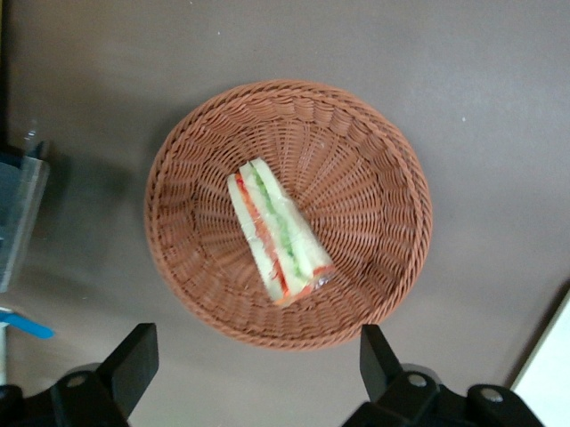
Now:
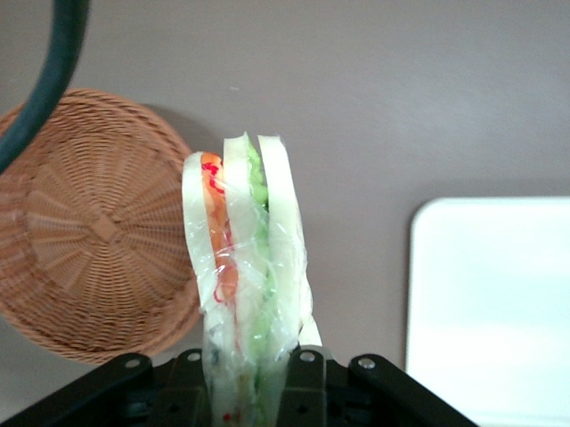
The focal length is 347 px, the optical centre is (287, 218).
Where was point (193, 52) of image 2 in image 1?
[436, 67]
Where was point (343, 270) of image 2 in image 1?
[488, 307]
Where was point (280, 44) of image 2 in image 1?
[529, 88]
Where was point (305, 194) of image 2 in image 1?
[486, 235]
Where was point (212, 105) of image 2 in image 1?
[433, 128]
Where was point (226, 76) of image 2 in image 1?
[460, 103]
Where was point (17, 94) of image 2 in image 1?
[221, 52]
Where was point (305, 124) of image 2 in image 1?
[516, 173]
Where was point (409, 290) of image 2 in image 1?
[538, 335]
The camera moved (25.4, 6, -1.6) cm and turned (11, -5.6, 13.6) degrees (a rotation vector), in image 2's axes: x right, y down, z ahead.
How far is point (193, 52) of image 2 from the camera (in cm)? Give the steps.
Match in image 1: (436, 67)
Lens distortion: small
Corrected for the turn = (436, 67) rotated by (-11, 5.6, -13.6) degrees = (434, 103)
Shift in x = 434 − 193 = 241 px
Pixels from centre = 434 − 287 = 147 px
Depth = (focal length × move right − pixels from centre × move ahead) ÷ shift = (347 × 25.4 − 147 × (-1.6)) ÷ 241 = (8813.8 − (-235.2)) ÷ 241 = 9049 ÷ 241 = 37.5 cm
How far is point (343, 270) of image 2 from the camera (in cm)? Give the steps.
Match in image 1: (488, 307)
Lens distortion: small
Corrected for the turn = (488, 307) rotated by (-11, 5.6, -13.6) degrees = (576, 329)
Shift in x = 576 − 343 = 233 px
Pixels from centre = 576 − 287 = 289 px
Depth = (focal length × move right − pixels from centre × move ahead) ÷ shift = (347 × 25.4 − 289 × (-1.6)) ÷ 233 = (8813.8 − (-462.4)) ÷ 233 = 9276.2 ÷ 233 = 39.8 cm
